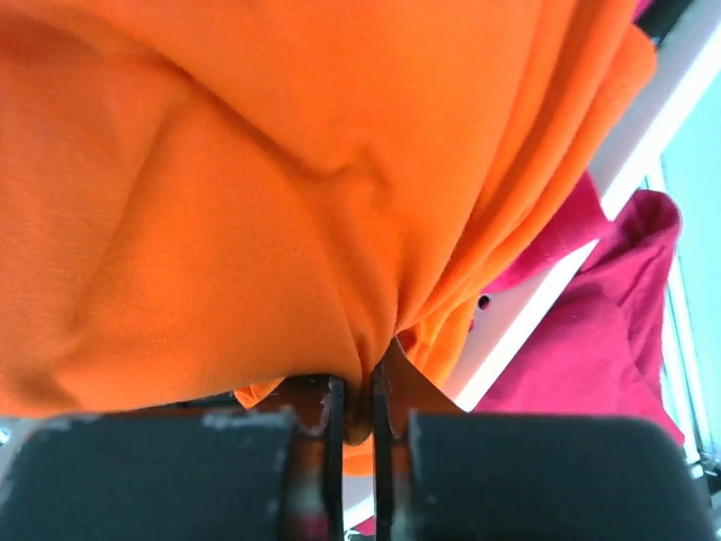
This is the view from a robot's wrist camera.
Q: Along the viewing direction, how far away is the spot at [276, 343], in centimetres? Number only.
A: 9.7
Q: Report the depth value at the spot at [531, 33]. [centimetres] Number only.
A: 10.7
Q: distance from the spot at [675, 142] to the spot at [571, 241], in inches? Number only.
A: 8.1
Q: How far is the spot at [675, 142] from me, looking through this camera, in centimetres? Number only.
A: 29.0
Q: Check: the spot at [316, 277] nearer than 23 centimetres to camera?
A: yes
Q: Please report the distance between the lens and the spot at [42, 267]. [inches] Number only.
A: 3.4
